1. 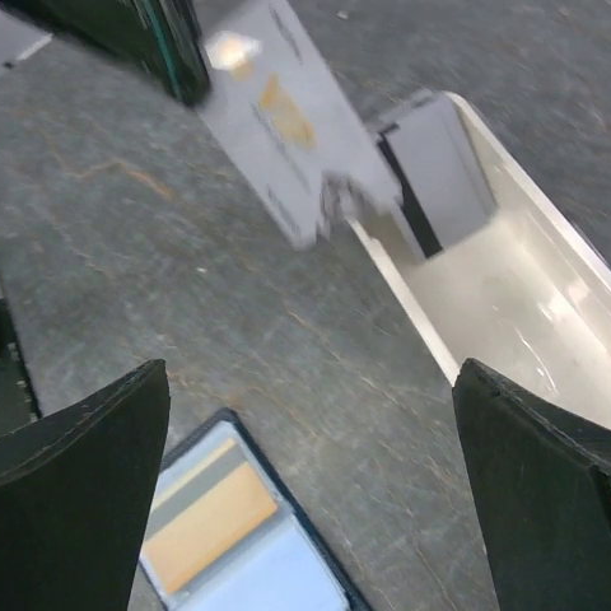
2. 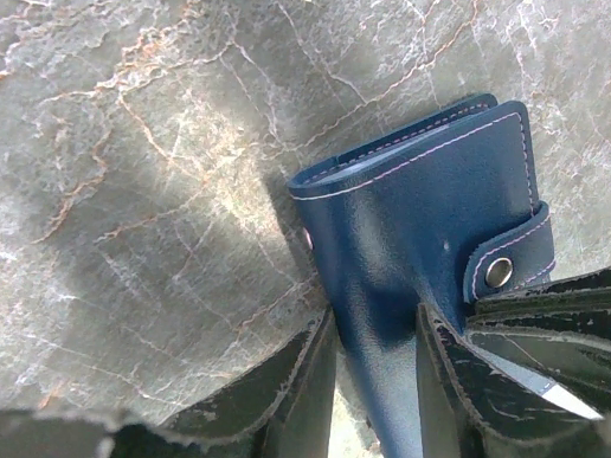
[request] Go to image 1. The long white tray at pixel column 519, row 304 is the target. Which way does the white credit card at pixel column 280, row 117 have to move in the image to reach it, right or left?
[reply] right
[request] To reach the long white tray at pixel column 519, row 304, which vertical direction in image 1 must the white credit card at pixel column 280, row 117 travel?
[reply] down
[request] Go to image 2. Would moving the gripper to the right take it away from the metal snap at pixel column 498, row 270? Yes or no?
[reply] no
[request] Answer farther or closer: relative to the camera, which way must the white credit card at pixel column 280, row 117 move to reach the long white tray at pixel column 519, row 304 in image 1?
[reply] farther
